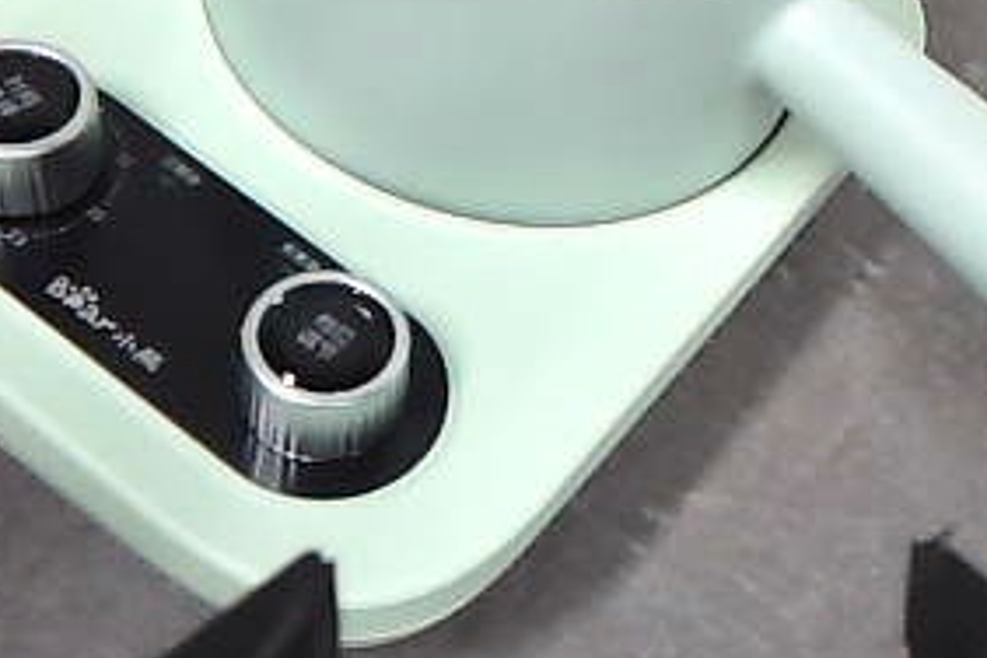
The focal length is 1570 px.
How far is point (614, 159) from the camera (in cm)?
34.8
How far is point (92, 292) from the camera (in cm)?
32.6
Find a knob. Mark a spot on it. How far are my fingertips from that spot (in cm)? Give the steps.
Where the fingertips would meet: pixel (632, 601), depth: about 12.3 cm
Knob: pixel (19, 148), depth: about 32.1 cm
Ahead = object depth - fingertip depth = 32.1 - 12.3 = 19.8 cm
Right of the fingertips: about -12.3 cm
Down from the fingertips: about -4.5 cm
Distance = sqrt(ahead^2 + right^2 + down^2) = sqrt(19.8^2 + (-12.3)^2 + (-4.5)^2) = 23.7 cm
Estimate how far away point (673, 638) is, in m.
0.37
